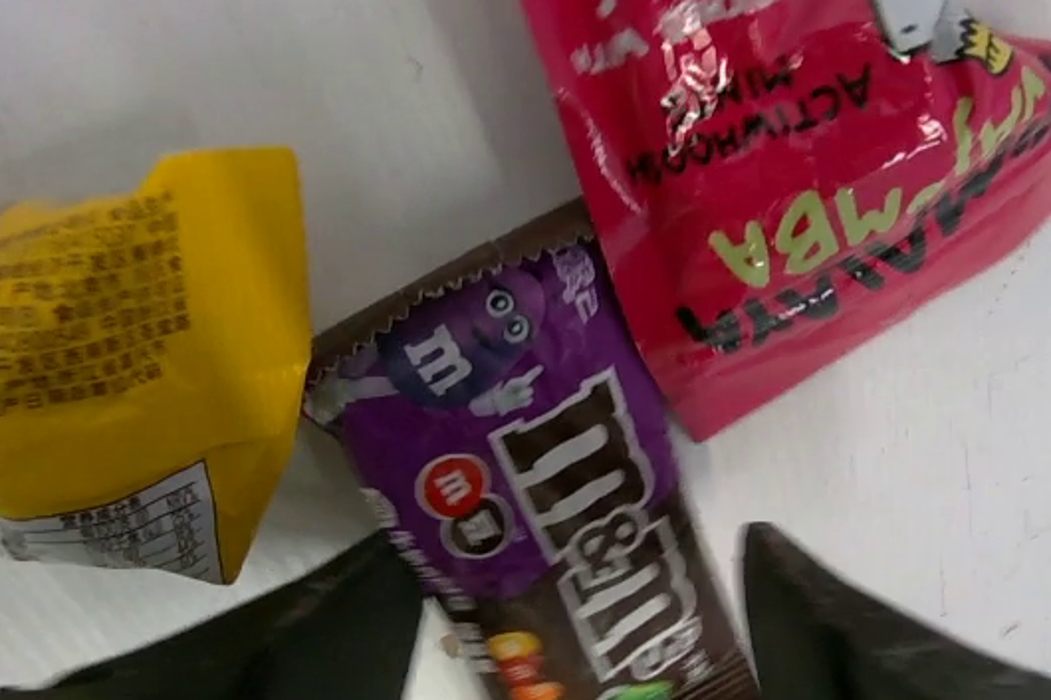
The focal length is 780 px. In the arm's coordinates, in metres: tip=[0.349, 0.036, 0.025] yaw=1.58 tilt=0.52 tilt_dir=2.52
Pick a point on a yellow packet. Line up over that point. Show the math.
Yellow packet: at (125, 365)
Where the gripper would land: (579, 537)
Offset right in the picture ~ -0.061 m
Offset up in the picture ~ 0.052 m
Picture right, in the arm's axes = (cos(yaw), sin(yaw)) = (cos(1.58), sin(1.58)) = (-0.009, 1.000)
Picture up, in the arm's axes = (-sin(yaw), cos(yaw)) = (-1.000, -0.009)
Move = offset right * picture right + offset up * picture up = -0.061 * (-0.009, 1.000) + 0.052 * (-1.000, -0.009) = (-0.051, -0.061) m
New position = tip + move = (0.349, 0.036) + (-0.051, -0.061) = (0.298, -0.025) m
Length of the move = sqrt((-0.051)**2 + (-0.061)**2) = 0.080 m
Lined up to begin with (within 0.02 m)? 0.080 >= 0.02, so no
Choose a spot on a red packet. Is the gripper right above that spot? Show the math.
Red packet: at (819, 163)
Where the gripper would land: (579, 537)
Offset right in the picture ~ 0.029 m
Offset up in the picture ~ 0.070 m
Picture right, in the arm's axes = (cos(yaw), sin(yaw)) = (cos(1.58), sin(1.58)) = (-0.009, 1.000)
Picture up, in the arm's axes = (-sin(yaw), cos(yaw)) = (-1.000, -0.009)
Move = offset right * picture right + offset up * picture up = 0.029 * (-0.009, 1.000) + 0.070 * (-1.000, -0.009) = (-0.070, 0.028) m
New position = tip + move = (0.349, 0.036) + (-0.070, 0.028) = (0.279, 0.064) m
Length of the move = sqrt((-0.070)**2 + 0.028**2) = 0.075 m
Lined up (within 0.02 m)? 0.075 >= 0.02, so no
